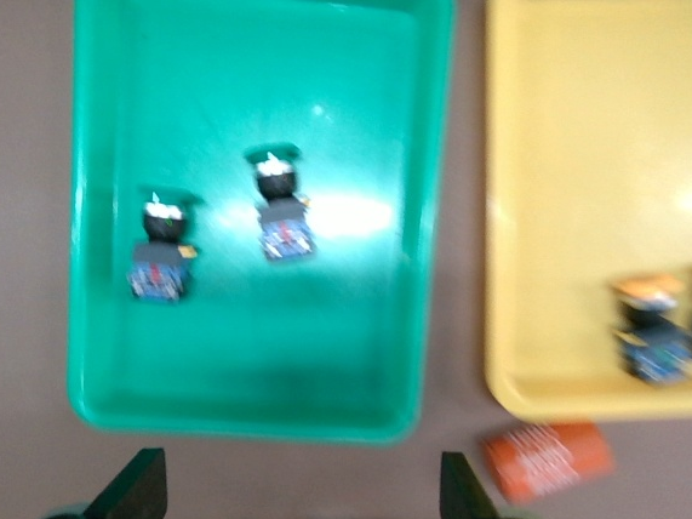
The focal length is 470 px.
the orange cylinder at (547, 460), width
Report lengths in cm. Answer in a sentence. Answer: For the orange cylinder at (547, 460), the width is 4.7cm.
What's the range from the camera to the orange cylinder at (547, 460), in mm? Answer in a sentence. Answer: The estimated depth of the orange cylinder at (547, 460) from the camera is 344mm.
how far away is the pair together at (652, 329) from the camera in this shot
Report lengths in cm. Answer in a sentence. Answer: Along the camera's viewing axis, the pair together at (652, 329) is 35.3cm out.
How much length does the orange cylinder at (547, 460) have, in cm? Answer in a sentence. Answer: End to end, the orange cylinder at (547, 460) spans about 8.6cm.
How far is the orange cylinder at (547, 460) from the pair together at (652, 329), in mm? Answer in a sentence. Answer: Measured point to point, the orange cylinder at (547, 460) and the pair together at (652, 329) are 128mm apart.
